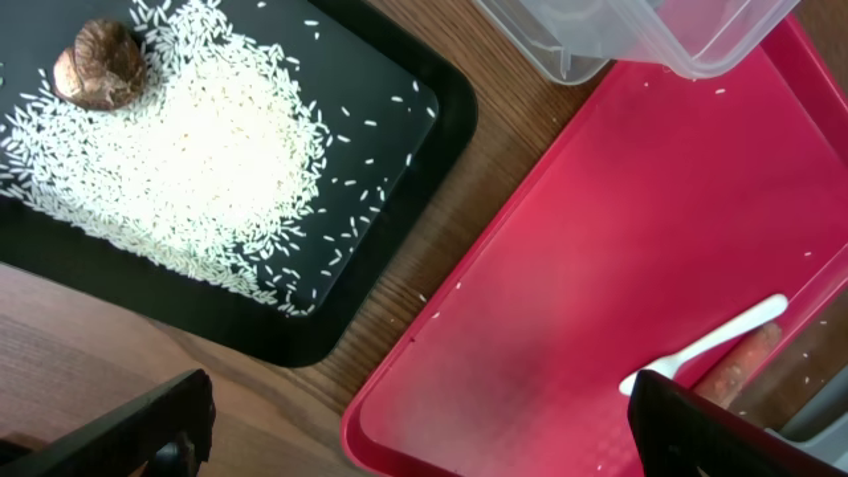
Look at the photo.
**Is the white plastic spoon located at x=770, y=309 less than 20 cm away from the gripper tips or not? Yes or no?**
no

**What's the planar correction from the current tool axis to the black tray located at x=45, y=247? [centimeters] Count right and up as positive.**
[-19.4, -2.7]

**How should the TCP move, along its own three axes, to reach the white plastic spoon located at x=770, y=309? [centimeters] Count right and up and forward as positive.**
[29.1, -13.8, 22.6]

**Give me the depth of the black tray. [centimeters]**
21.8

